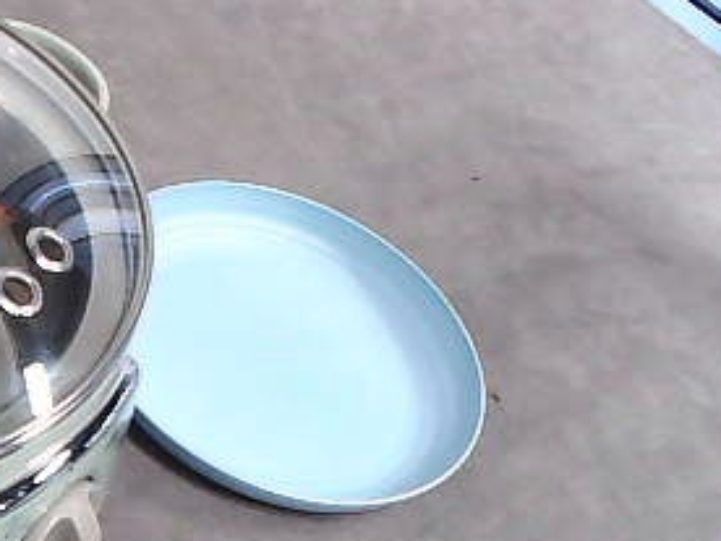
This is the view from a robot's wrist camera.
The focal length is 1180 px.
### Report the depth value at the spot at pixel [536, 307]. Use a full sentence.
The camera is separated from the spot at pixel [536, 307] by 687 mm.

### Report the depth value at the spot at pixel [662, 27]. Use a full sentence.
The camera is separated from the spot at pixel [662, 27] by 1030 mm.

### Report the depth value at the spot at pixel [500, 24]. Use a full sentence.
The camera is separated from the spot at pixel [500, 24] by 926 mm.

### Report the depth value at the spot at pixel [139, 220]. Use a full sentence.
The camera is separated from the spot at pixel [139, 220] by 390 mm.

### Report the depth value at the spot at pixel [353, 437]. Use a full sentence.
The camera is separated from the spot at pixel [353, 437] by 545 mm.

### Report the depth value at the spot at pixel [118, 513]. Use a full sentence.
The camera is separated from the spot at pixel [118, 513] by 464 mm.

